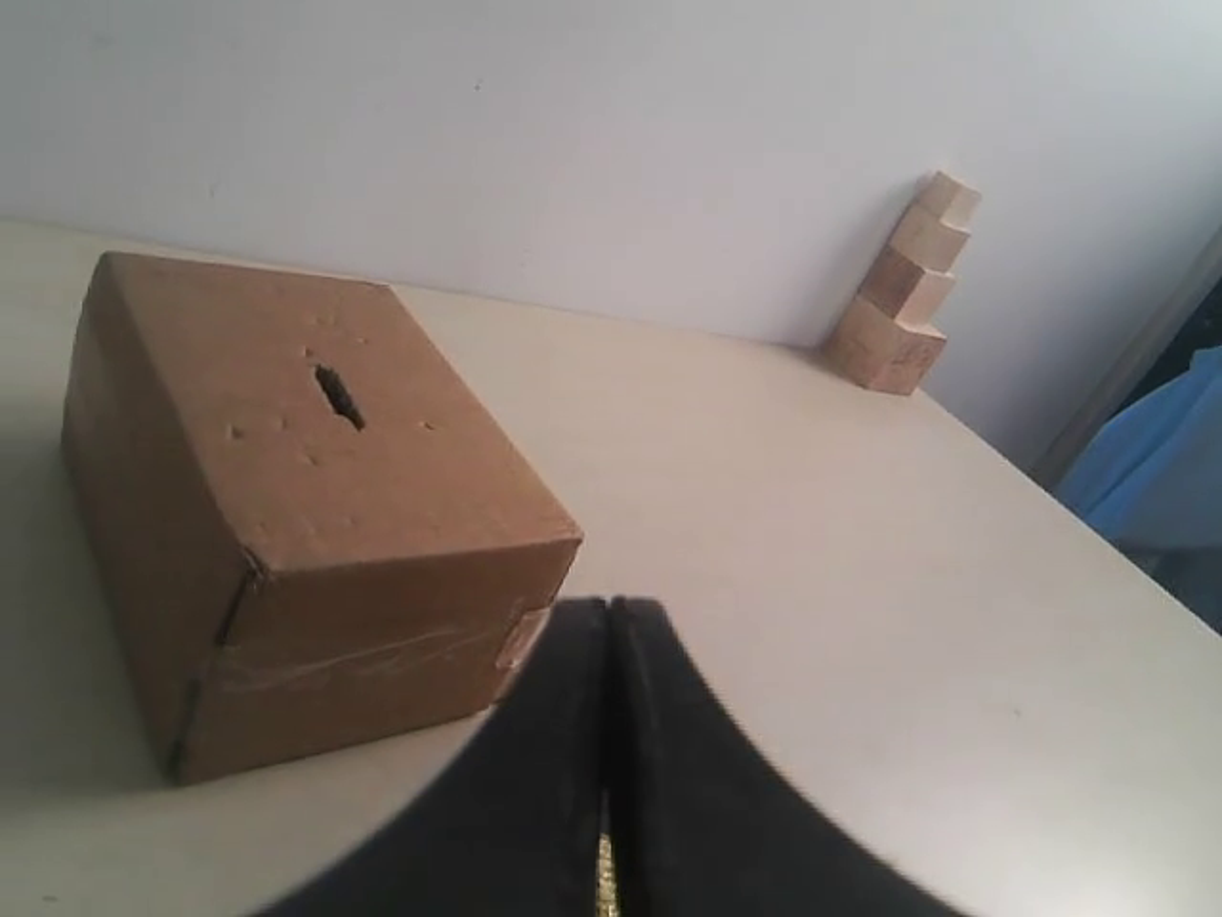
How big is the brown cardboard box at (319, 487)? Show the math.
Physical size ≈ 21.0 cm
Edges: (255, 272), (393, 731)
Size in the image = √((393 − 255)² + (731 − 272)²) = 479 px
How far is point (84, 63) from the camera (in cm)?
55.0
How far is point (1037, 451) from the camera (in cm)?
155.3
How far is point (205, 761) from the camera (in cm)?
32.0
